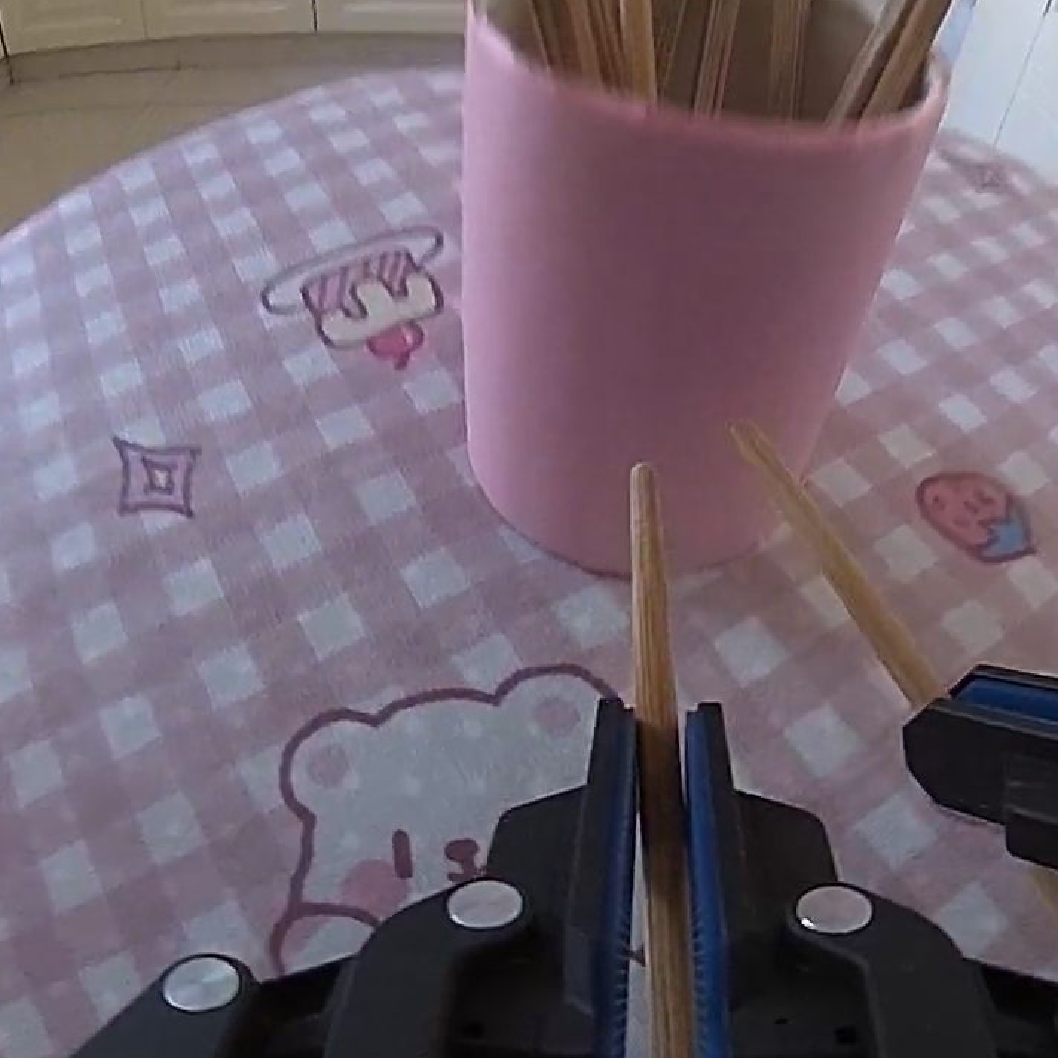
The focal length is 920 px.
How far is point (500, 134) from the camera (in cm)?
12.6
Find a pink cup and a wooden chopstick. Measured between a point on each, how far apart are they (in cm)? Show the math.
Pink cup: at (666, 272), depth ≈ 13.2 cm
Wooden chopstick: at (657, 742), depth ≈ 11.8 cm
Gap in the image plane ≈ 6.5 cm
Depth gap = 13.2 − 11.8 = 1.4 cm
Total distance = √(gap in the image plane² + depth gap²) = √(6.5² + 1.4²) = 6.6 cm
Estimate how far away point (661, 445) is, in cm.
16.4
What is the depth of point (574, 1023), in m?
0.069
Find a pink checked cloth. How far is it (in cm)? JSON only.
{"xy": [130, 627], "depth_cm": 16.9}
